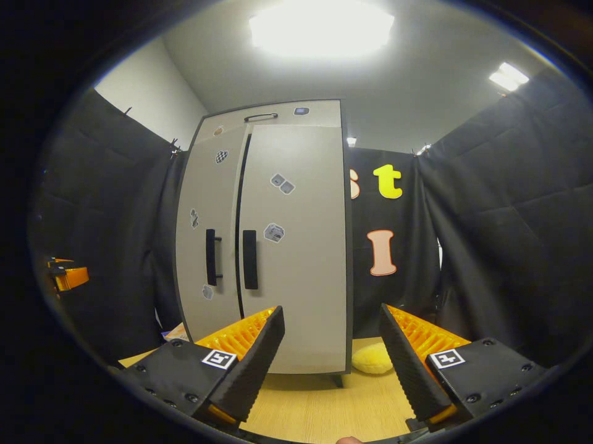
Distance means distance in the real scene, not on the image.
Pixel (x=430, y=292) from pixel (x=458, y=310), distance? A straight line from pixel (x=430, y=292) to pixel (x=458, y=310) would be 25.3 centimeters long.
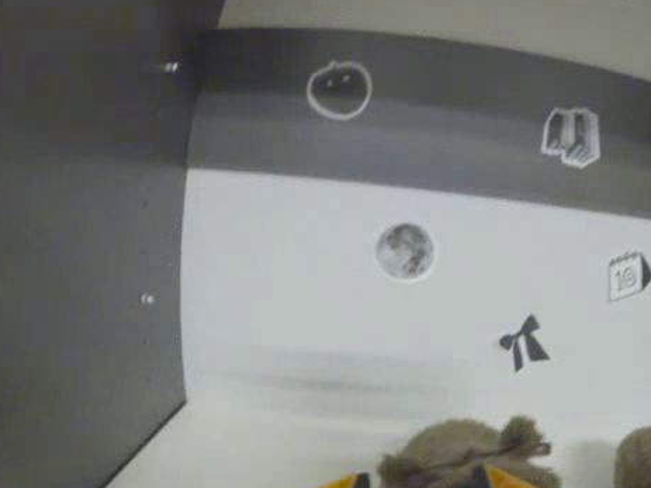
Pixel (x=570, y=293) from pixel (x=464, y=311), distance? A straight line from pixel (x=570, y=293) to pixel (x=464, y=311) would be 8.2 centimeters long.
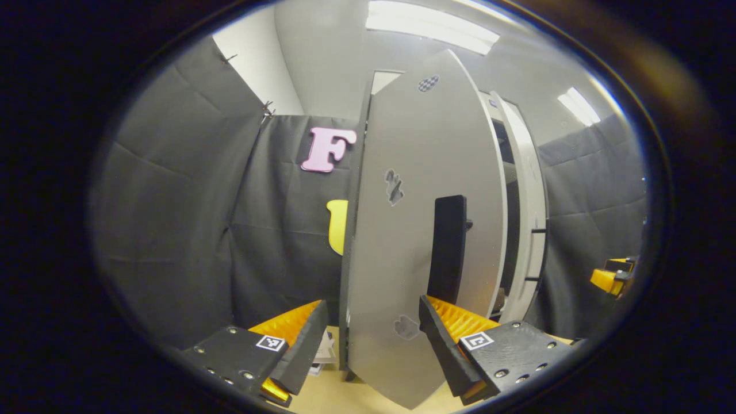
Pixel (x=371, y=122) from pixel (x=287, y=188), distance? A straight line from pixel (x=371, y=122) to pixel (x=287, y=188) would be 72.1 centimeters long.
